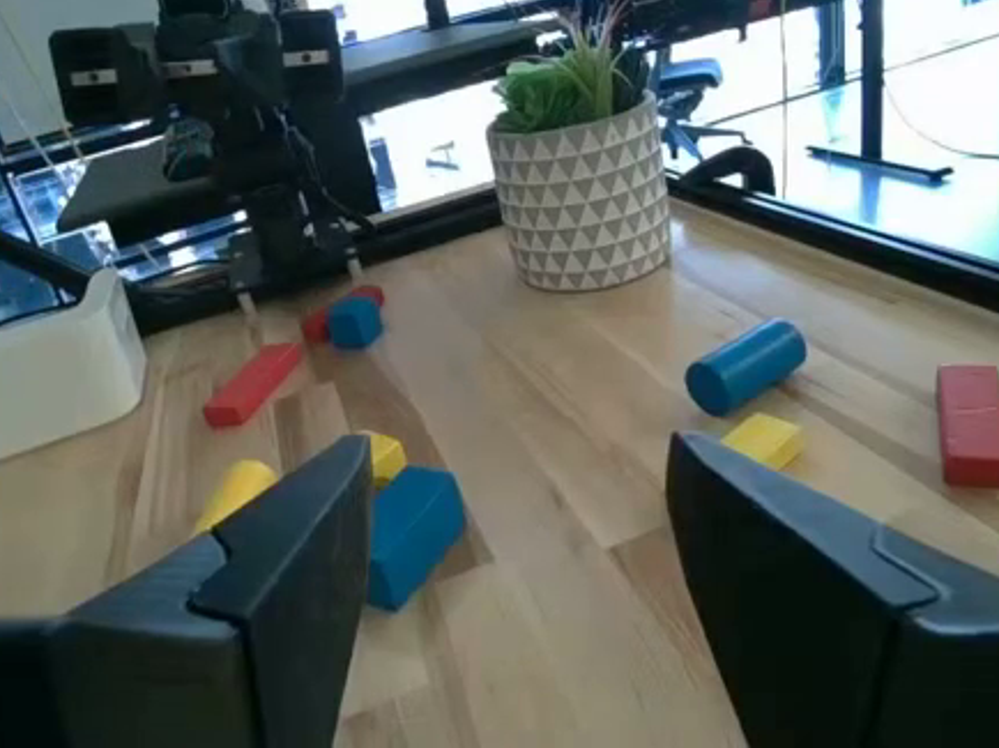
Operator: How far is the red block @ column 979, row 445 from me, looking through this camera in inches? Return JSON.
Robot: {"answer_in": 12.2}
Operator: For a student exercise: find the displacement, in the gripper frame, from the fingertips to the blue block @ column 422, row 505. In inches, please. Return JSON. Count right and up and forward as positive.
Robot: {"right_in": -1.0, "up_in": -5.2, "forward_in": 7.5}
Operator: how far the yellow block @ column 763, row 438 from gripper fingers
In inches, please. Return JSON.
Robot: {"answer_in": 10.7}
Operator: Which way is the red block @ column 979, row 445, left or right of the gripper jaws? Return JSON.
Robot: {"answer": "right"}
